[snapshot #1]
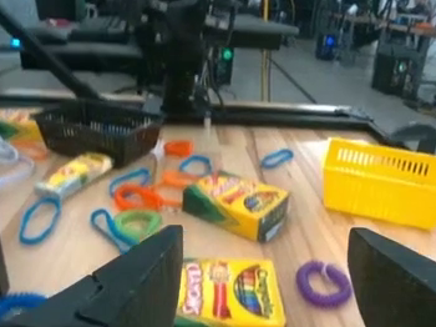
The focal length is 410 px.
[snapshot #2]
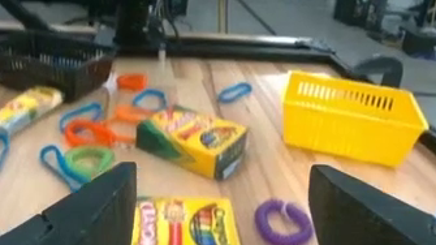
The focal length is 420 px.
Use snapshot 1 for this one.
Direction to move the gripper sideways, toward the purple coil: right.
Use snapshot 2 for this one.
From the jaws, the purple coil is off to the right as seen in the photo.
